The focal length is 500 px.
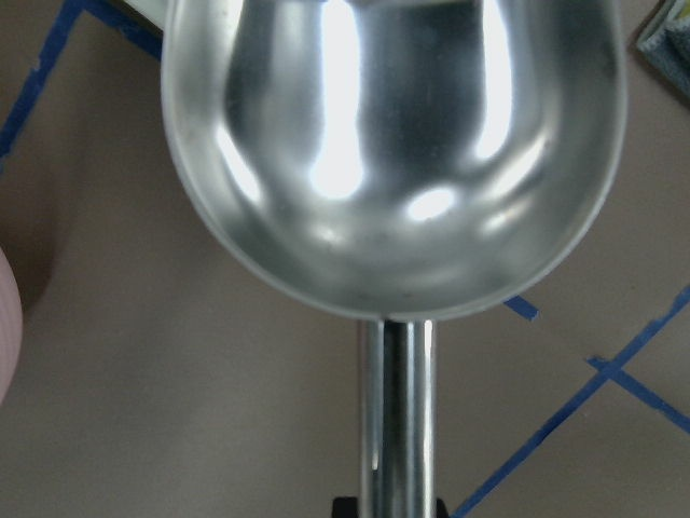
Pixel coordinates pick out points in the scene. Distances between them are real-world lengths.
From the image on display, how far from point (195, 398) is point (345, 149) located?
0.274m

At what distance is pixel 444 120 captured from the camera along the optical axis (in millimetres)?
118

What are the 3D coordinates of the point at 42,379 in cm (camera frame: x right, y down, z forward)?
(-20.2, 8.1, 33.0)

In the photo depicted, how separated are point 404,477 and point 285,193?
0.228ft

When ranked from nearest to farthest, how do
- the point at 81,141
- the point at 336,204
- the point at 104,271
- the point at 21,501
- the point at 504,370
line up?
the point at 336,204
the point at 81,141
the point at 104,271
the point at 504,370
the point at 21,501

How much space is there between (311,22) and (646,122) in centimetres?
24.6

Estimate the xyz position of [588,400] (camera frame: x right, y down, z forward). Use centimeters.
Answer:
(17.1, 10.1, 35.2)

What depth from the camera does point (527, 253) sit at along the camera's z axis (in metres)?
0.118

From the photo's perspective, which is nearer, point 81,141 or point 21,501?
point 81,141

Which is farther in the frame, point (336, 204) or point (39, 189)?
point (39, 189)

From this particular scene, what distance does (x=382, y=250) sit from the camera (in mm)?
117

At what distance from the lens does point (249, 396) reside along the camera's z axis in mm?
341

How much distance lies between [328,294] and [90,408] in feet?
0.976

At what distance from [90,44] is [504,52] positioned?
0.759 ft

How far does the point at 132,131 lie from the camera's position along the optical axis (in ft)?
0.908

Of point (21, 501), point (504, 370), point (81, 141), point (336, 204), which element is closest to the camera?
point (336, 204)

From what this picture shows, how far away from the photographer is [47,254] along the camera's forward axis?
30.0 cm

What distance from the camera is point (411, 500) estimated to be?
0.361ft

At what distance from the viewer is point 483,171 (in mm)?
120

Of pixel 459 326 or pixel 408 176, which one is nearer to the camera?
pixel 408 176

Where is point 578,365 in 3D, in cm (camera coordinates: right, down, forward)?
(15.9, 7.4, 34.2)

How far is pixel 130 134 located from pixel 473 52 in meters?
0.219

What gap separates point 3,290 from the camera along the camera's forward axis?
0.249 m
